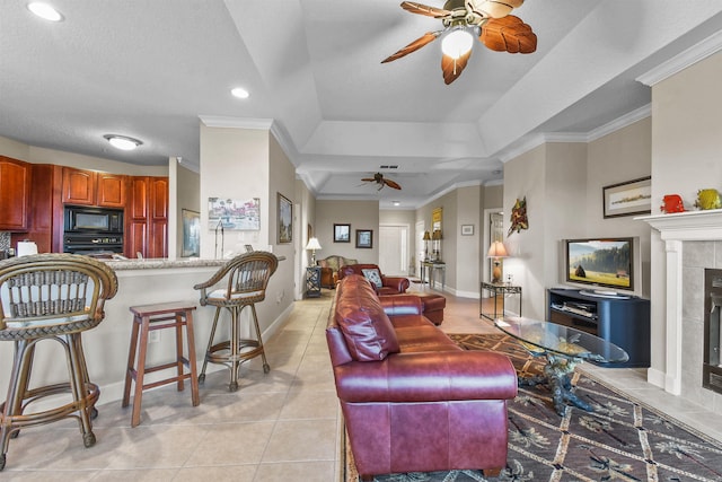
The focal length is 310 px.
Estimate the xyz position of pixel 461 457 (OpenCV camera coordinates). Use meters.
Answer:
(0.48, 1.03, 1.46)

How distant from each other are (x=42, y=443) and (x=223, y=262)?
1481mm

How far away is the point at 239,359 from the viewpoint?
2.43 meters

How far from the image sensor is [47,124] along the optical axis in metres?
3.54

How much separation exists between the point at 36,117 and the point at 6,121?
0.41 metres

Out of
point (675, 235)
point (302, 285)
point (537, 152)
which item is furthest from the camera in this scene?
point (302, 285)

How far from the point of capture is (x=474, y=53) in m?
3.02

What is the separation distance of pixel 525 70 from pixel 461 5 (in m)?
1.76

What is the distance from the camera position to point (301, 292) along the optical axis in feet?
21.3

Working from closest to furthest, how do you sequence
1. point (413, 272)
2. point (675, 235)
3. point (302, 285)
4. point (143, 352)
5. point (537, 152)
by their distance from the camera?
point (143, 352) < point (675, 235) < point (537, 152) < point (302, 285) < point (413, 272)

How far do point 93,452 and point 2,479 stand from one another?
0.34m

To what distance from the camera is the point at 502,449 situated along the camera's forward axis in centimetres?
147

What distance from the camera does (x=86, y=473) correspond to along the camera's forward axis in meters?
1.55

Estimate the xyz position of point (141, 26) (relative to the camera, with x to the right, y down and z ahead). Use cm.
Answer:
(-144, -140, 201)

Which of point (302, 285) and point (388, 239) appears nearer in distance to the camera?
point (302, 285)

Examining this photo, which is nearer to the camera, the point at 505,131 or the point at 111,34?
the point at 111,34

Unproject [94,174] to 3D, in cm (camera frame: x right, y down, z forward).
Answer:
(-398, -99, 458)

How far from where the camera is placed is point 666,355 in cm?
246

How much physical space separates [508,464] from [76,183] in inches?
234

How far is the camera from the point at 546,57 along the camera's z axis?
10.1 feet

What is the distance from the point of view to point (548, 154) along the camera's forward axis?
3939 mm

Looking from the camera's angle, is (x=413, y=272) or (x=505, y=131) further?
(x=413, y=272)

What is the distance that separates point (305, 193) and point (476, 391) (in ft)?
19.4
